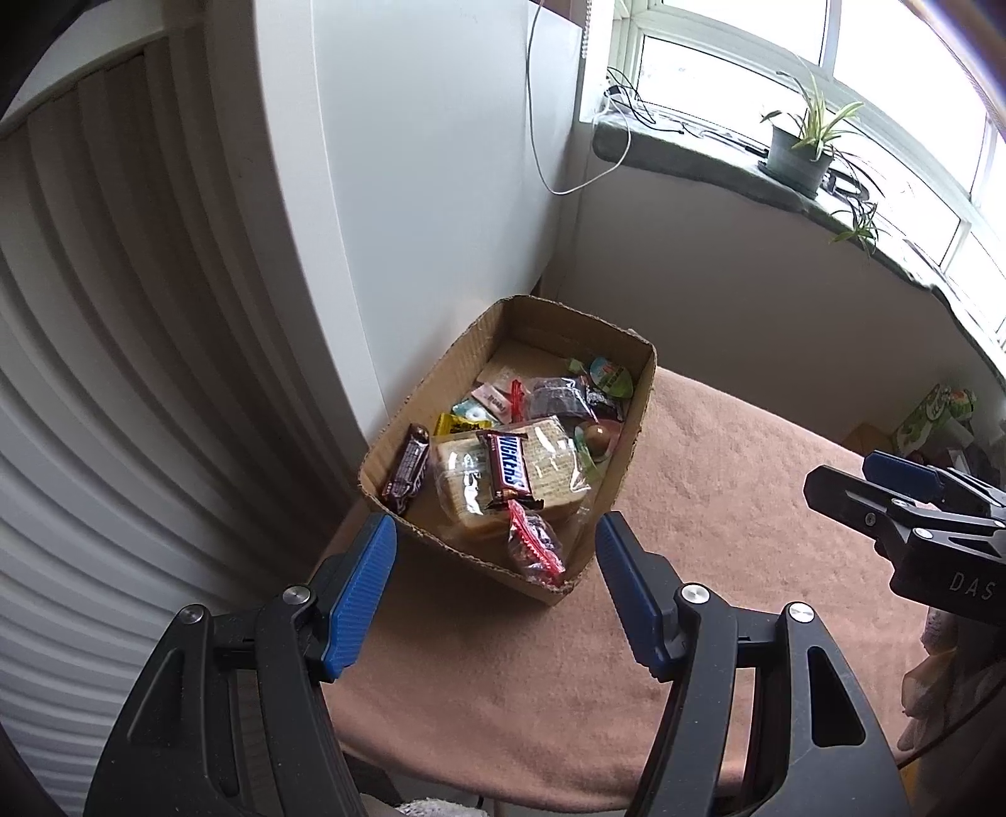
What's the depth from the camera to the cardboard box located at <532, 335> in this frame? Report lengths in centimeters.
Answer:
I'd estimate 41.5 cm.
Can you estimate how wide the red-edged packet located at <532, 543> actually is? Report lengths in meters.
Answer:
Around 0.030 m, I'd say.
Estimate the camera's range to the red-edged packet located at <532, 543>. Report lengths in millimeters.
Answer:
That's 222 mm.
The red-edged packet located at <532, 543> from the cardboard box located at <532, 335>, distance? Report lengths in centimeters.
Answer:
~25.4 cm
